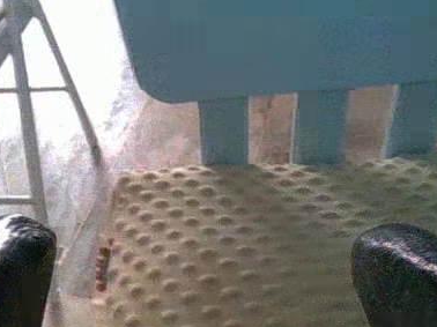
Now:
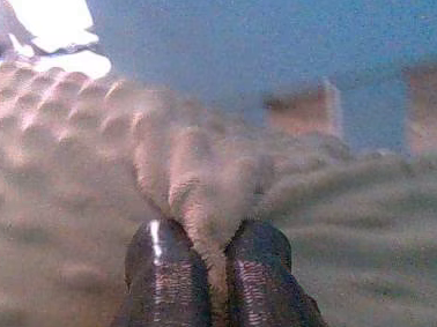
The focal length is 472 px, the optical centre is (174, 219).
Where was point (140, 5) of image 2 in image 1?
[161, 32]
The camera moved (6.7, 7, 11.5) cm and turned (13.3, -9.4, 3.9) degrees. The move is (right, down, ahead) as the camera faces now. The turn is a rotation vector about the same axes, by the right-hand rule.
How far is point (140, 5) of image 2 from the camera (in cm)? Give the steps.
Same point in image 1: (161, 32)
Lens distortion: small
With the camera's turn undone = (161, 32) rotated by (-13.3, 9.4, -3.9) degrees = (229, 148)
Disparity in y = 148 - 5 = 143 px
Pixels from centre = 148 - 219 = -71 px
Depth = (focal length * move down - pixels from centre * move ahead) / disparity = (472 * 7 - (-71) * 11.5) / 143 = (3304 - (-816.5)) / 143 = 4120.5 / 143 = 28.8 cm
